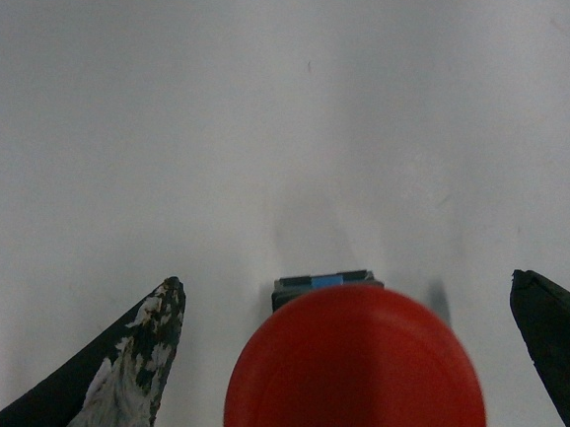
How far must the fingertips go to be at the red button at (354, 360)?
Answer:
3.2cm
